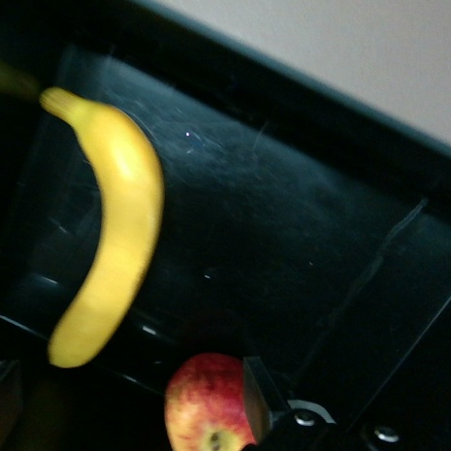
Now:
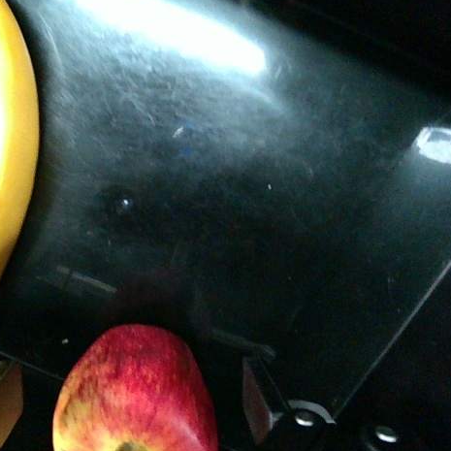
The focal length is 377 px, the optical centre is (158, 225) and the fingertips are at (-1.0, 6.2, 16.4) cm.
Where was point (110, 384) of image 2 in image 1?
[210, 393]
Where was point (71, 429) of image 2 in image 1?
[185, 421]
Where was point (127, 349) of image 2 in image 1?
[213, 370]
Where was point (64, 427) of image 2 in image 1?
[179, 420]
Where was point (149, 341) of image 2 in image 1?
[227, 365]
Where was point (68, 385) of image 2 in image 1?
[172, 393]
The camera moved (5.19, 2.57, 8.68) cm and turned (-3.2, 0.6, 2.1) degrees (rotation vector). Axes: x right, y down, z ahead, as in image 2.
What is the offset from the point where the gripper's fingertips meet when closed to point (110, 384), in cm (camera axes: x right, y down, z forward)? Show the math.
In image 1: (210, 393)
Lens distortion: small
Without the rotation = (210, 393) rotated by (3.2, -0.6, -2.1) degrees = (210, 366)
Disparity in x = 210 - 110 = 100 px
Pixels from centre = 210 - 158 = 52 px
Depth = (focal length · move right - pixels from centre · move ahead) / disparity = (377 · 5.19 - 52 · 8.68) / 100 = (1956.63 - 451.36) / 100 = 1505.27 / 100 = 15.1 cm
Right of the camera = (x - centre x) · depth / focal length = (110 - 158) · 15.1 / 377 = -1.9 cm
Down from the camera = (y - centre y) · depth / focal length = (384 - 225) · 15.1 / 377 = 6.4 cm
From the fingertips = (right, down, depth) - fingertips = (-1.9, 6.4, 15.1) - (-1.0, 6.2, 16.4) = (-0.9, 0.2, -1.3) cm
Between the fingers? yes
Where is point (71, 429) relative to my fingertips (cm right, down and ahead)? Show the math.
In image 1: (185, 421)
Lens distortion: small
Without the rotation = (185, 421) rotated by (3.2, -0.6, -2.1) degrees = (187, 394)
Disparity in x = 187 - 71 = 116 px
Pixels from centre = 187 - 158 = 29 px
Depth = (focal length · move right - pixels from centre · move ahead) / disparity = (377 · 5.19 - 29 · 8.68) / 116 = (1956.63 - 251.72) / 116 = 1704.91 / 116 = 14.7 cm
Right of the camera = (x - centre x) · depth / focal length = (71 - 158) · 14.7 / 377 = -3.4 cm
Down from the camera = (y - centre y) · depth / focal length = (429 - 225) · 14.7 / 377 = 8.0 cm
From the fingertips = (right, down, depth) - fingertips = (-3.4, 8.0, 14.7) - (-1.0, 6.2, 16.4) = (-2.4, 1.8, -1.7) cm
Between the fingers? maybe
